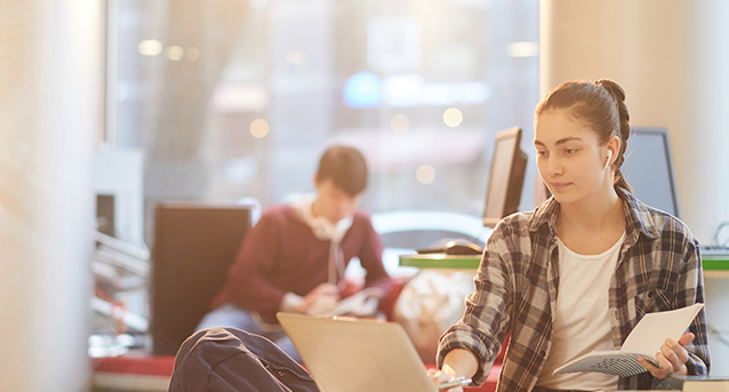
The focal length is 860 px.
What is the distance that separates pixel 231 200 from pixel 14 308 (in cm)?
333

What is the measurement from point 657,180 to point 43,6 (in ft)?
8.19

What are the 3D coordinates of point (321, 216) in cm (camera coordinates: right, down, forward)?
(-21, 10, 428)

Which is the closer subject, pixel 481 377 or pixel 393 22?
pixel 481 377

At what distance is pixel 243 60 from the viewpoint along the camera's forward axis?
6.71 meters

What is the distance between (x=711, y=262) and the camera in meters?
2.24

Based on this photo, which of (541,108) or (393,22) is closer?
(541,108)

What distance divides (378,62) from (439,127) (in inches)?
27.0

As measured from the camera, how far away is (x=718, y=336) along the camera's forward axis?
2.79m

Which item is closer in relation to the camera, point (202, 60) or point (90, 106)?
point (90, 106)

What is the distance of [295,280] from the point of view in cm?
423

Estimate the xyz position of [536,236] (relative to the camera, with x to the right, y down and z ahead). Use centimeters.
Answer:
(37, 9, 187)

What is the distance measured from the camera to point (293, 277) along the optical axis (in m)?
4.24

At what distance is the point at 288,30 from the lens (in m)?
6.74

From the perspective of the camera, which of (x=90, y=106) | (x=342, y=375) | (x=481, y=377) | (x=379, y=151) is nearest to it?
(x=342, y=375)

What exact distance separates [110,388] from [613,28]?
279cm

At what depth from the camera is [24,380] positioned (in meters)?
3.41

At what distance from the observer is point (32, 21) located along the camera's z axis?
11.4ft

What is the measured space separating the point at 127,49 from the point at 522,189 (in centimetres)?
486

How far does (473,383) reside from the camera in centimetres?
165

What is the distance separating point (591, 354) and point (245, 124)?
5504 millimetres

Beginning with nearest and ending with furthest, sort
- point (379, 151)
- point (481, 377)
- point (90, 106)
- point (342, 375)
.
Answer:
point (342, 375) → point (481, 377) → point (90, 106) → point (379, 151)

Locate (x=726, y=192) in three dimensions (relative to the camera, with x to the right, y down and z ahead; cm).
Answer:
(126, -1, 299)
